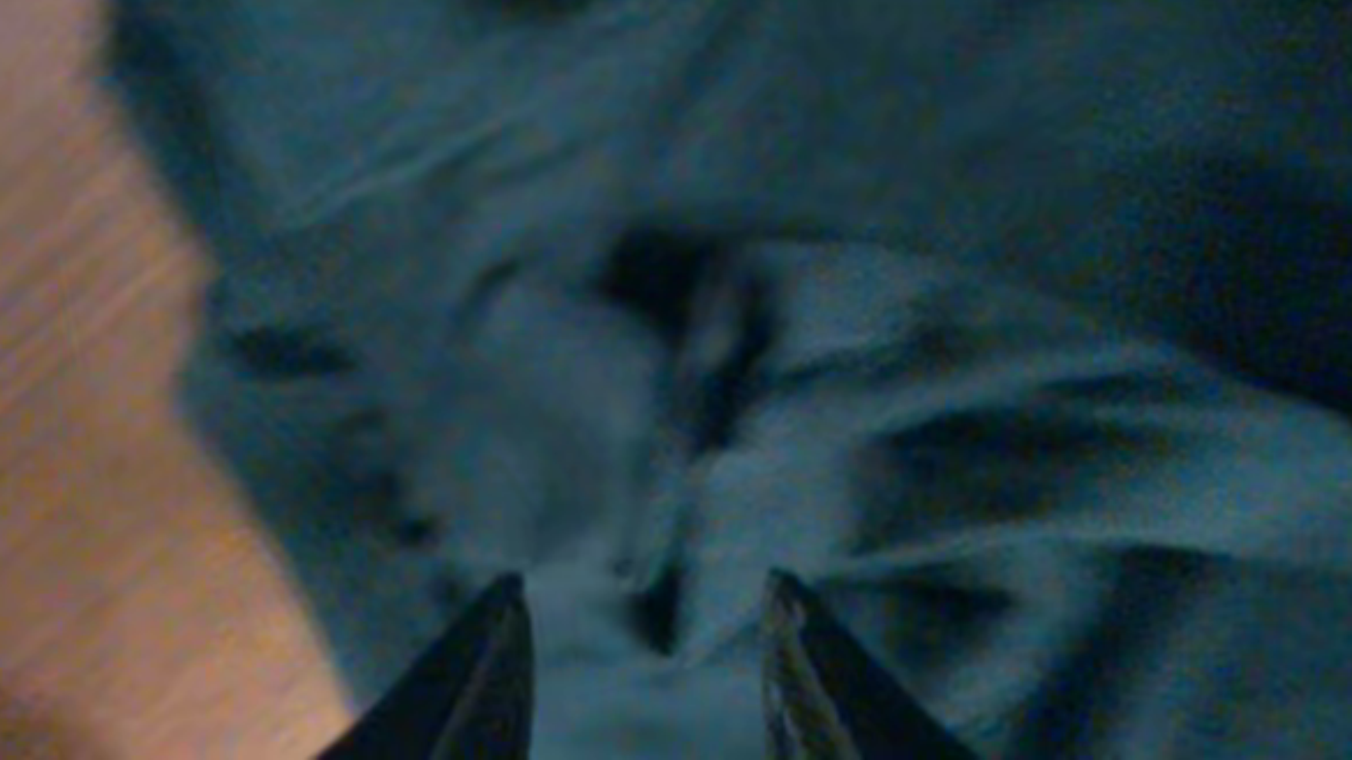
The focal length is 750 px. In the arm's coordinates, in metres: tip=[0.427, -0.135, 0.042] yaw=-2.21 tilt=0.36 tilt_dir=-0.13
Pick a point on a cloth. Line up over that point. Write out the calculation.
Cloth: pixel (805, 250)
Going straight down, the gripper lands at: (694, 491)
Error right in the image: about 0.019 m
Error up in the image: about 0.045 m
Image right, in the arm's axes = (cos(yaw), sin(yaw)) = (cos(-2.21), sin(-2.21)) = (-0.597, -0.803)
Image up, in the arm's axes = (-sin(yaw), cos(yaw)) = (0.803, -0.597)
Move = error right * image right + error up * image up = 0.019 * (-0.597, -0.803) + 0.045 * (0.803, -0.597) = (0.025, -0.042) m
New position = tip + move = (0.427, -0.135) + (0.025, -0.042) = (0.452, -0.177) m
Distance to move = sqrt(0.025^2 + (-0.042)^2) = 0.049 m
Lined up already (within 0.02 m)? 0.049 >= 0.02, so no
